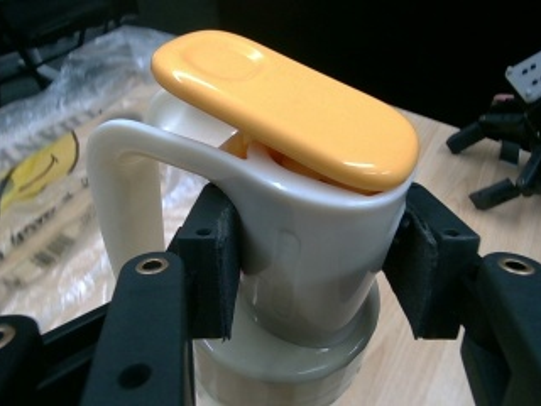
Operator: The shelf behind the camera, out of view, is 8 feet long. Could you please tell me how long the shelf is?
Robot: 8 feet.
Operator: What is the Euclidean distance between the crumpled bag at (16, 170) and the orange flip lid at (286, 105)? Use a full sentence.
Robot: The orange flip lid at (286, 105) lies at a distance from the crumpled bag at (16, 170) of about 0.309 meters.
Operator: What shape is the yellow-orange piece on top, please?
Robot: A flat, elongated oval with rounded ends.
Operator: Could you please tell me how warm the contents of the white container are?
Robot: I'm sorry, but I can't tell the temperature of anything inside it from a photo.
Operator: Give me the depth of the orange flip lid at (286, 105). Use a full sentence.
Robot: The depth of the orange flip lid at (286, 105) is 0.081 meters.
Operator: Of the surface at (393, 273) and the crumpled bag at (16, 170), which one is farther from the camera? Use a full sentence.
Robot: Given the crumpled bag at (16, 170) and the surface at (393, 273), the farther one from the lens is the crumpled bag at (16, 170).
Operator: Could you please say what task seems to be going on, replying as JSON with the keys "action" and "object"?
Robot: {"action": "gripping", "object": "white container with a handle"}
